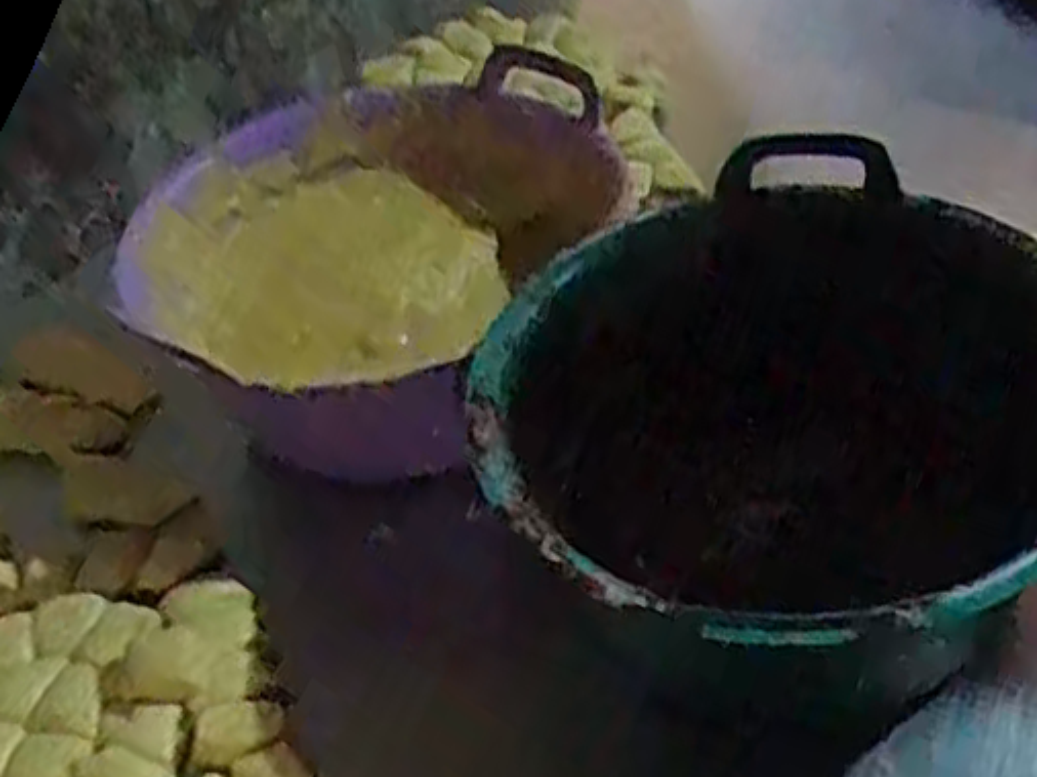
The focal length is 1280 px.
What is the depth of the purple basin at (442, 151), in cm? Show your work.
Opposite edges: (545, 51), (274, 455)
Real span ≈ 29.4 cm
Span in pixels = √((545 − 274)² + (455 − 51)²) = 486 px
Distance = focal length × real span / span in pixels = 1280 × 29.4 / 486 = 77.4 cm
